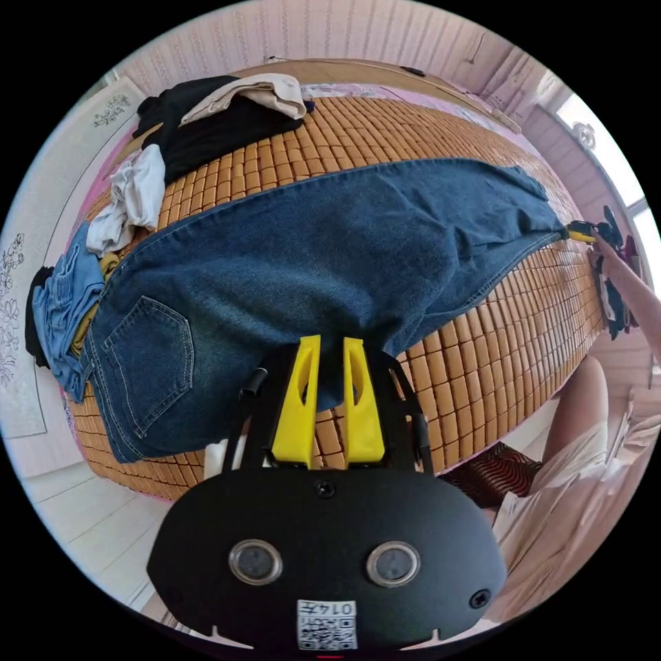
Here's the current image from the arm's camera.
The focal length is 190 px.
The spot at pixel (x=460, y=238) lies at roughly 7.5 in from the camera.
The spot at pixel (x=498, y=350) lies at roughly 7.9 in from the camera.
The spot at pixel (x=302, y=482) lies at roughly 1.9 in from the camera.
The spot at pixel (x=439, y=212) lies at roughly 7.6 in from the camera.
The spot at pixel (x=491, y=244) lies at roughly 7.7 in from the camera.
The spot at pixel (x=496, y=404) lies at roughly 7.6 in from the camera.
